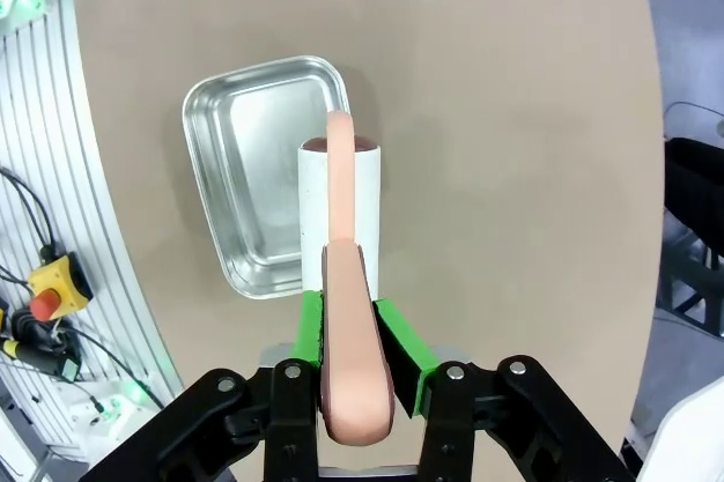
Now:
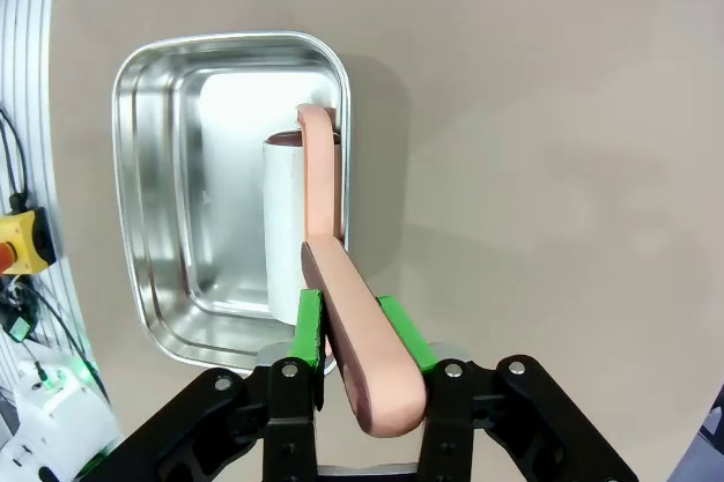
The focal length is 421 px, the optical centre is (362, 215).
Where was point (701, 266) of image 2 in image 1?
[604, 150]
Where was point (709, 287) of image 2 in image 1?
[616, 163]
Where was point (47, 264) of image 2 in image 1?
[88, 300]
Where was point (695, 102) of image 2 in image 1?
[564, 39]
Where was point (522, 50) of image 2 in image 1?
[436, 37]
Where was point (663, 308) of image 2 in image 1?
[584, 185]
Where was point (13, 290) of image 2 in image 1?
[56, 336]
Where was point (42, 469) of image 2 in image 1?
out of view
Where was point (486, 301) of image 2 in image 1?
[455, 206]
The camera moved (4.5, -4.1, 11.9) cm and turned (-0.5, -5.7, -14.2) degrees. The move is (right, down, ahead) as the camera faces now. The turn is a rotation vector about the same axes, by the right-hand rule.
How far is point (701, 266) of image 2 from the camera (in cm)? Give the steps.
Same point in image 1: (604, 150)
Lens distortion: too large to triangulate
Depth ≈ 24.0 cm
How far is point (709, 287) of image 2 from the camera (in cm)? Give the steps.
Same point in image 1: (616, 163)
Lens distortion: too large to triangulate
Depth ≈ 24.4 cm
